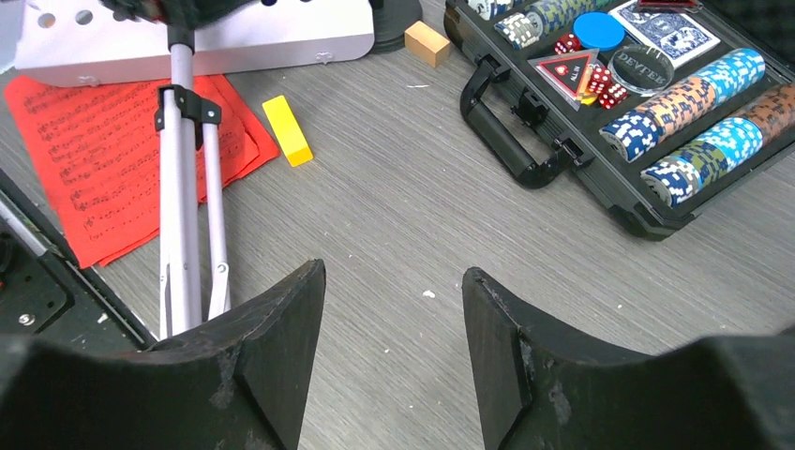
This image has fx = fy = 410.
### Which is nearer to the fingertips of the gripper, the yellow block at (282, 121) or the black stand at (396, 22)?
yellow block

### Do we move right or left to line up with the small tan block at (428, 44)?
right

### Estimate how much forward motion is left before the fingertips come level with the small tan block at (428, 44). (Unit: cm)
37

